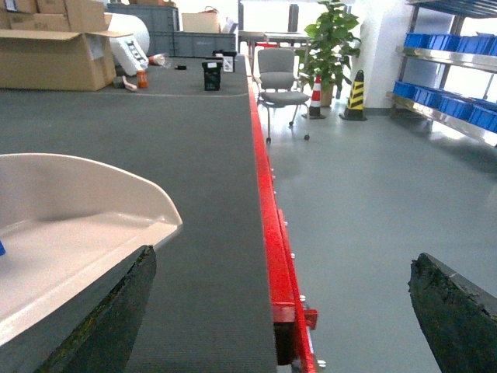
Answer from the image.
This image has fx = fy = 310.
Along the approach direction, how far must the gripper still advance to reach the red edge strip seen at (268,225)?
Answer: 35.6 cm
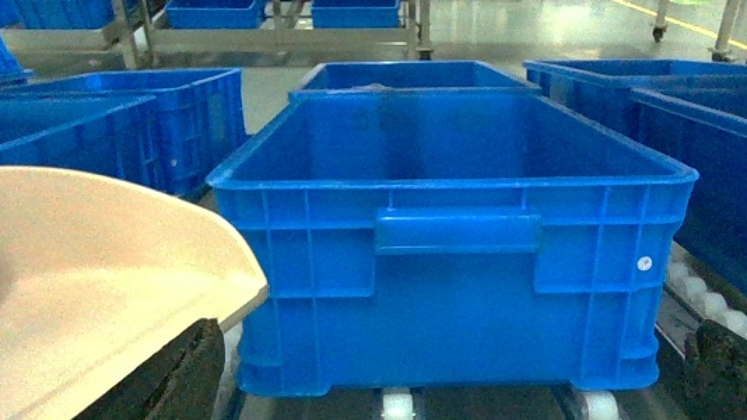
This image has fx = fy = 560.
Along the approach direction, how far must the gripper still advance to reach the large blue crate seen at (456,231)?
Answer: 21.7 cm
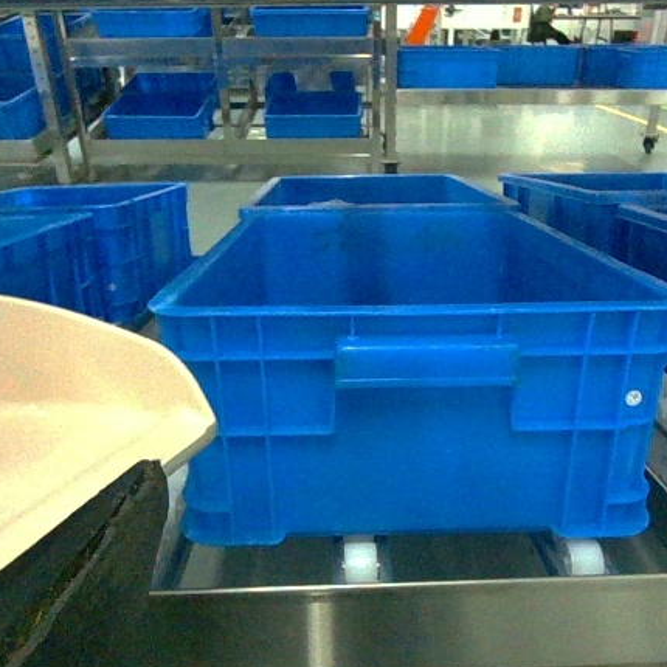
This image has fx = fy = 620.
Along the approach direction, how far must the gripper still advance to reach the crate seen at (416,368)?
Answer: 21.7 cm
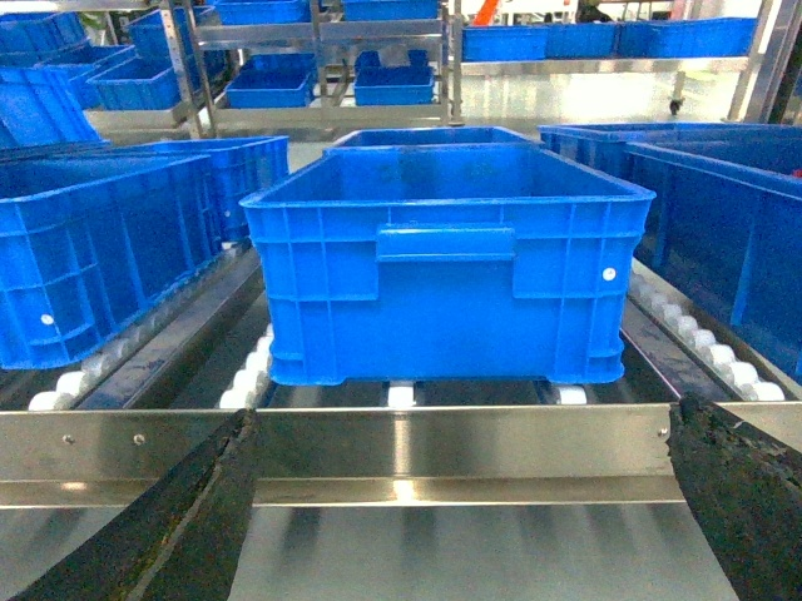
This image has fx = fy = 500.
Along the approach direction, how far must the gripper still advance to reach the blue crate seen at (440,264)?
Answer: 27.7 cm
